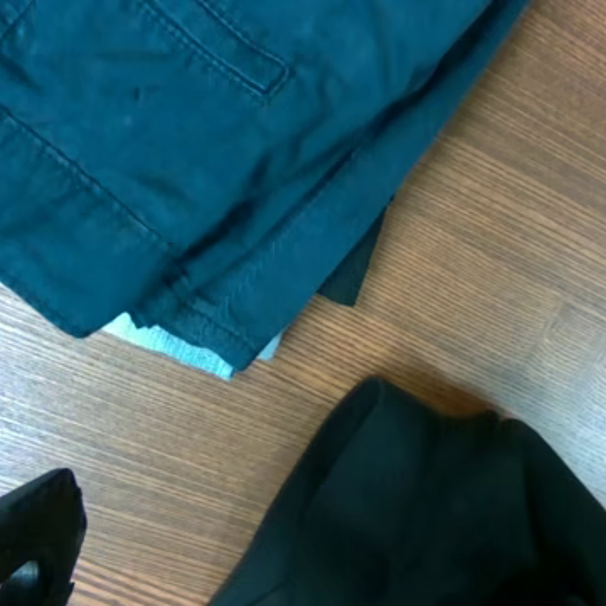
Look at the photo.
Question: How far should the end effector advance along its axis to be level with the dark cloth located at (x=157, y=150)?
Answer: 3.7 in.

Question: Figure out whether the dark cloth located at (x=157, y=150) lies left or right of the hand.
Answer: Left.

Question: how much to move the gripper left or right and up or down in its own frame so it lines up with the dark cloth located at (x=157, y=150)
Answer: Left: 2.2 in, then up: 1.7 in.

